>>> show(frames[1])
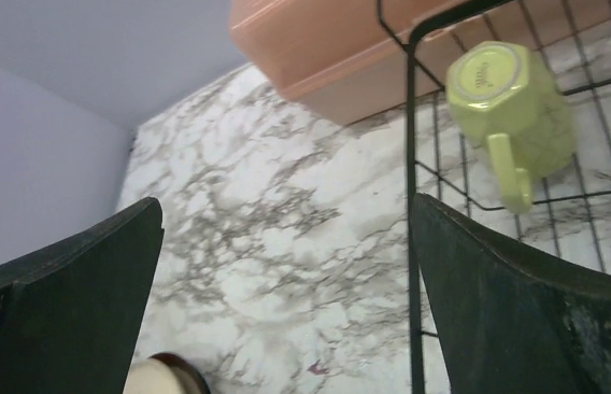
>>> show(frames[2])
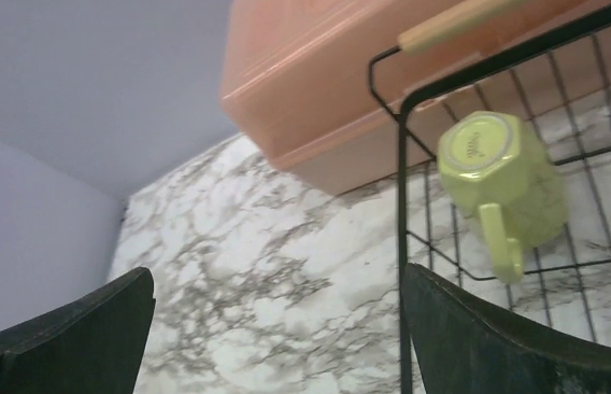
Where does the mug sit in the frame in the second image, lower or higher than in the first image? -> lower
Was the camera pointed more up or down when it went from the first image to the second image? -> up
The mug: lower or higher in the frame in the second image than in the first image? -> lower
